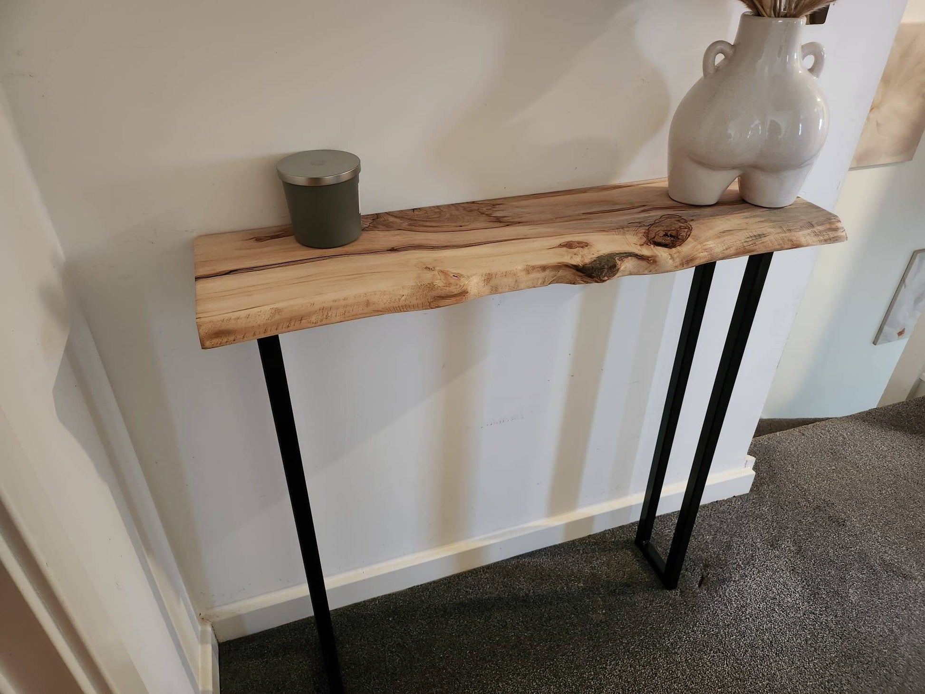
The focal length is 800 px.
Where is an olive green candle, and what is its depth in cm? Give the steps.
Pixel: (322, 196)
Endpoints: (313, 150), (333, 247)
Span in pixels = √((333 - 313)² + (247 - 150)²) = 99 px
Actual span ≈ 11.0 cm
Depth = focal length × actual span / span in pixels = 800 × 11.0 / 99 = 88.9 cm
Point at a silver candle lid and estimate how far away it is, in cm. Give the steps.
Pixel: (318, 168)
Endpoints: (276, 170), (359, 165)
Span in pixels = √((359 - 276)² + (170 - 165)²) = 83 px
Actual span ≈ 9.1 cm
Depth = focal length × actual span / span in pixels = 800 × 9.1 / 83 = 87.7 cm
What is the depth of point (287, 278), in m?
0.867
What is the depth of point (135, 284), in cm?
97.9
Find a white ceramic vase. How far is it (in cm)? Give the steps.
Pixel: (751, 119)
Endpoints: (707, 204), (801, 18)
Span in pixels = √((801 - 707)² + (204 - 18)²) = 208 px
Actual span ≈ 24.9 cm
Depth = focal length × actual span / span in pixels = 800 × 24.9 / 208 = 95.8 cm
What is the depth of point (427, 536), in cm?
138.2
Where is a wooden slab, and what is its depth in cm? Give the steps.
Pixel: (477, 255)
Endpoints: (200, 292), (829, 213)
Span in pixels = √((829 - 200)² + (292 - 213)²) = 634 px
Actual span ≈ 73.0 cm
Depth = focal length × actual span / span in pixels = 800 × 73.0 / 634 = 92.1 cm
